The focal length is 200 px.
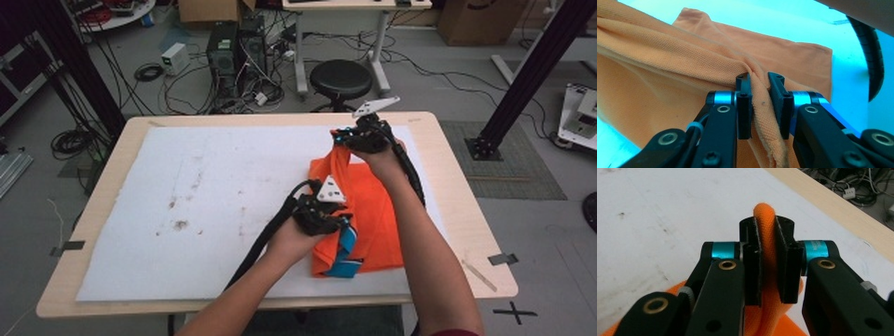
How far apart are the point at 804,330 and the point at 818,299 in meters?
0.163

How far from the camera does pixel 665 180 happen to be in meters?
0.343

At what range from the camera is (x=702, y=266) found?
3.48 inches

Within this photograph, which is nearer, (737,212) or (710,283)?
(710,283)

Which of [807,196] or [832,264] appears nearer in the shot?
[832,264]

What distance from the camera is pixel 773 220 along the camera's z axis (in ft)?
0.366

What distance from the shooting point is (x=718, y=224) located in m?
0.290

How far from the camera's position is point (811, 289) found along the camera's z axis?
0.254 feet

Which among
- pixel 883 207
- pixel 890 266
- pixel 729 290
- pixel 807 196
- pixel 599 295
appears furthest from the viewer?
pixel 883 207

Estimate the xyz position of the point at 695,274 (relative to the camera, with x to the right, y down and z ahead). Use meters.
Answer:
(-0.020, 0.009, 0.084)

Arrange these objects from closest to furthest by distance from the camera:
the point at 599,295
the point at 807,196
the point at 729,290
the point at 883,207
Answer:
1. the point at 729,290
2. the point at 599,295
3. the point at 807,196
4. the point at 883,207

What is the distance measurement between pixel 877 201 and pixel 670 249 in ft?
5.079

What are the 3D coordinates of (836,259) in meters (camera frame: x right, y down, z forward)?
(0.040, 0.003, 0.088)

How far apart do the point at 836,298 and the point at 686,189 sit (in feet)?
1.043

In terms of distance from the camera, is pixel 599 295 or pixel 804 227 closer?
pixel 599 295

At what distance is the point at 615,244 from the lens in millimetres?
265

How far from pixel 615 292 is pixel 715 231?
5.50 inches

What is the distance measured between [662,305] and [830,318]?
51 millimetres

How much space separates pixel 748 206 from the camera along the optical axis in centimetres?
31.2

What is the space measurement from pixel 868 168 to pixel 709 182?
1.431 m

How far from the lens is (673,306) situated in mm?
61

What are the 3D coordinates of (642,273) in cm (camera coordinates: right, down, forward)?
(-12.3, 2.6, 24.2)

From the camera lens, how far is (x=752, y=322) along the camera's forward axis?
0.111 m
